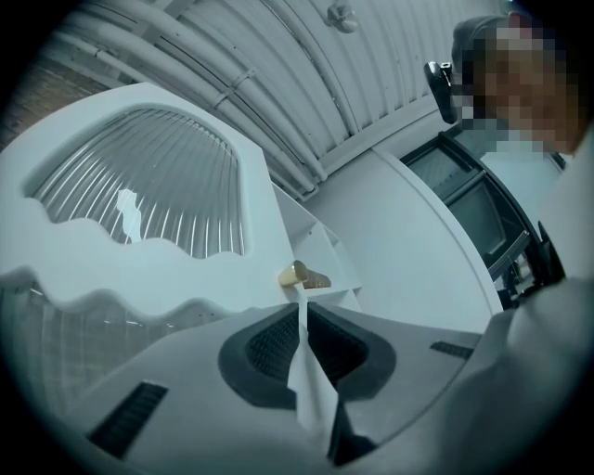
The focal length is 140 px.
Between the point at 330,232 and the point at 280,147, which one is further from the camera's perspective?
the point at 280,147

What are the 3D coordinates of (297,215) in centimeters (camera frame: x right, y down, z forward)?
(-0.9, -8.2, 55.1)

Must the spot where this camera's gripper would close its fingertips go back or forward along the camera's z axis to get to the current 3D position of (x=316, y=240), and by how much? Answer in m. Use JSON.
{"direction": "forward", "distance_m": 0.494}

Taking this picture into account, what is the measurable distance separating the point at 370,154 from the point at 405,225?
861mm

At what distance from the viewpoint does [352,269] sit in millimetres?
759

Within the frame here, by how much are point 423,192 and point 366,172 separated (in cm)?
56.4

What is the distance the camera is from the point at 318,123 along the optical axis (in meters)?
1.146

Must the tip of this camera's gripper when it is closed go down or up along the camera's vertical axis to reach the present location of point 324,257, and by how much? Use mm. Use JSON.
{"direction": "down", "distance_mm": 33}

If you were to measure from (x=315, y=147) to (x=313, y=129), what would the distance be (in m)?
0.207

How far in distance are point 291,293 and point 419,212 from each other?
4.010ft

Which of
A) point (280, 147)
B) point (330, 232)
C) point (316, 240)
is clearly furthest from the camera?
point (280, 147)

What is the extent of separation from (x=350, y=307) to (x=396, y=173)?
125.5 cm

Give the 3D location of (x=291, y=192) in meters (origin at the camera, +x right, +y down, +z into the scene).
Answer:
(-0.076, -0.429, 1.334)

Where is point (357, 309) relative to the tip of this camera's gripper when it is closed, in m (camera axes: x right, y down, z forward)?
(0.199, 0.207, 0.335)

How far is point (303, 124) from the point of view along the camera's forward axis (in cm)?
112.0

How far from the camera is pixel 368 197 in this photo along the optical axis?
3.765 feet

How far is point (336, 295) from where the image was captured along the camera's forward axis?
44.5cm

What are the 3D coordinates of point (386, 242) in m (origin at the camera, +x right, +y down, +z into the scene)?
(0.654, 0.048, 0.958)

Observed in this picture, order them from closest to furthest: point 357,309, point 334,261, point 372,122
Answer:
point 357,309
point 334,261
point 372,122

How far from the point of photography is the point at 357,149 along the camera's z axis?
1.263m

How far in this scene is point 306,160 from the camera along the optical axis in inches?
40.20

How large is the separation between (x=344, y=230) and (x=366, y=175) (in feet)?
1.958

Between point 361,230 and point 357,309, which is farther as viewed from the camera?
point 361,230

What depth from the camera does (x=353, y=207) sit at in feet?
3.940

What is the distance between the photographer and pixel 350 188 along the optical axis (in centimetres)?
127.1

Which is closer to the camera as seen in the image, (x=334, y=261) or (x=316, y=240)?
(x=334, y=261)

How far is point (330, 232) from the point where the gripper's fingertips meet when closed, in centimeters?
67.6
